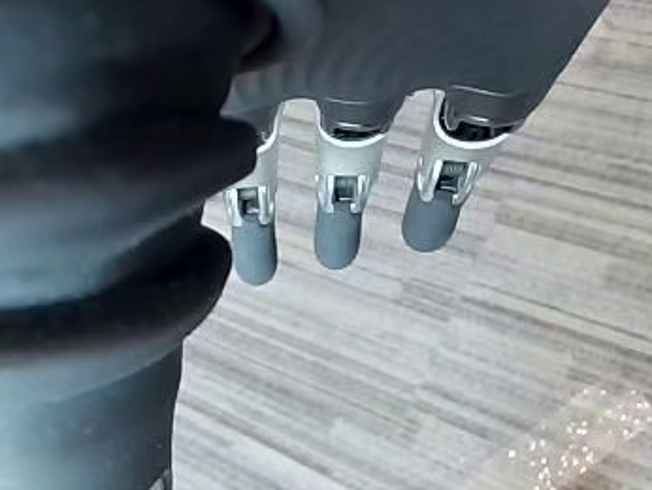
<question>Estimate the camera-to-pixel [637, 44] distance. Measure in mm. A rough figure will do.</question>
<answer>593</answer>
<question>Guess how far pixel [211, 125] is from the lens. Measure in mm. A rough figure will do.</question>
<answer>61</answer>
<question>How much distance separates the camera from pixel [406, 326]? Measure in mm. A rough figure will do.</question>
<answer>540</answer>
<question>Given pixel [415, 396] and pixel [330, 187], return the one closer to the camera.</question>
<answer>pixel [330, 187]</answer>
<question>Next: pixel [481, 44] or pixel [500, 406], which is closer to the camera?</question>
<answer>pixel [481, 44]</answer>
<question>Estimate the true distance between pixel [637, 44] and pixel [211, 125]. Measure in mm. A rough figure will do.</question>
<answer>635</answer>
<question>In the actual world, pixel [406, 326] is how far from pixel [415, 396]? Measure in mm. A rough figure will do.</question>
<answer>65</answer>
